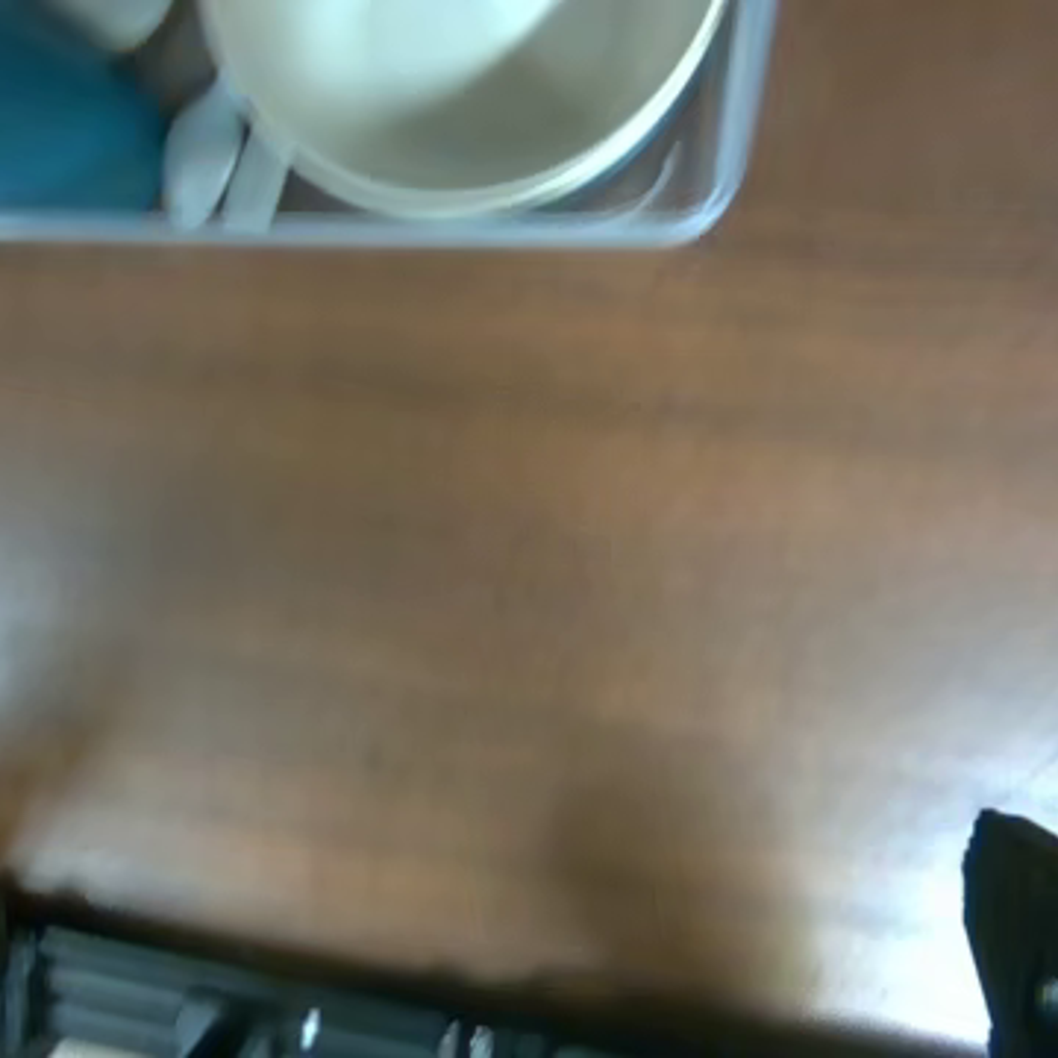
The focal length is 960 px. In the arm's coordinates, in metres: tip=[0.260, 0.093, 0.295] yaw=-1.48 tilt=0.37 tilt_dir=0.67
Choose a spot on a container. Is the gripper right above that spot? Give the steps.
Container: at (656, 204)
Spot straight below the gripper: (616, 523)
Error right in the image ≈ 0.013 m
Error up in the image ≈ 0.122 m
Image right, in the arm's axes = (cos(yaw), sin(yaw)) = (cos(-1.48), sin(-1.48)) = (0.091, -0.996)
Image up, in the arm's axes = (-sin(yaw), cos(yaw)) = (0.996, 0.091)
Move = error right × image right + error up × image up = 0.013 × (0.091, -0.996) + 0.122 × (0.996, 0.091) = (0.123, -0.002) m
New position = tip + move = (0.260, 0.093) + (0.123, -0.002) = (0.383, 0.091) m
Distance to move = √(0.123² + (-0.002)²) = 0.123 m
Lined up (within 0.02 m)? 0.123 ≥ 0.02, so no
